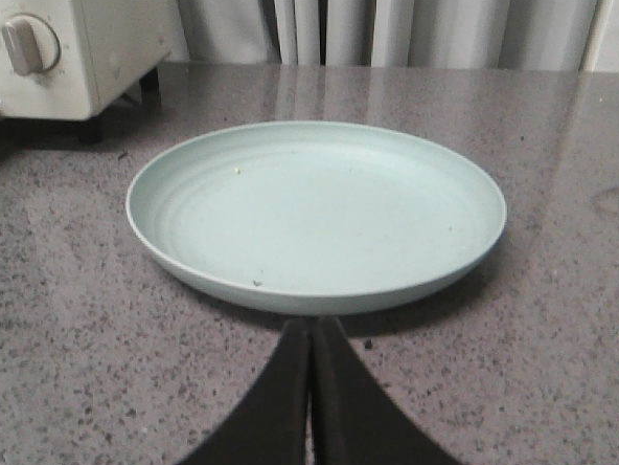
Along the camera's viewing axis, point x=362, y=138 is 36.0 centimeters out.
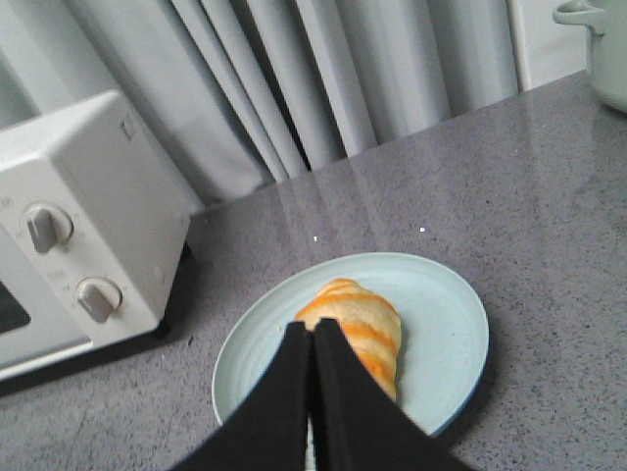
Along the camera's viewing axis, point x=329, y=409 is 7.6 centimeters out.
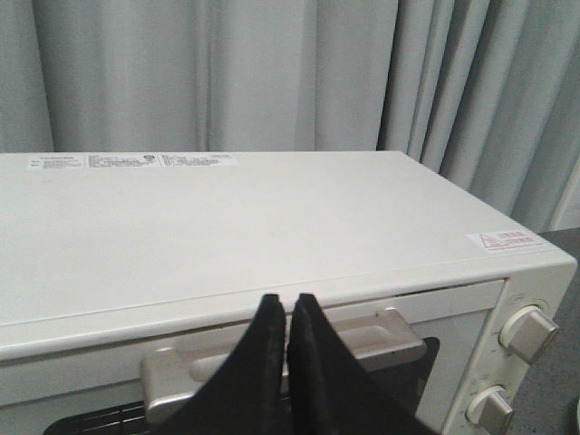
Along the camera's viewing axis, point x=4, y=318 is 17.7 centimeters out.
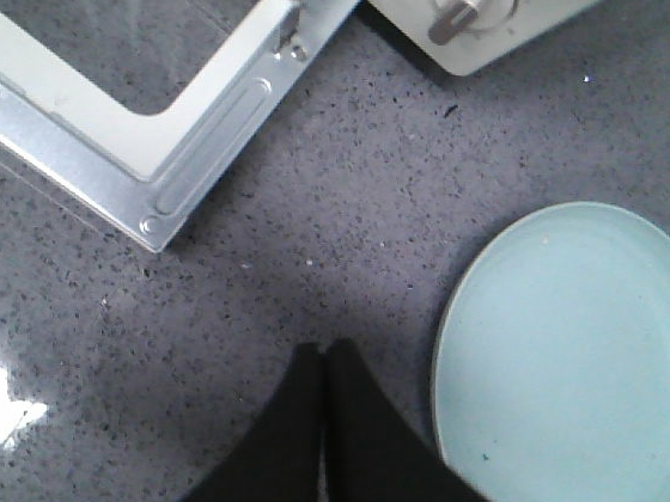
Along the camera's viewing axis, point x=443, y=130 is 32.3 centimeters out.
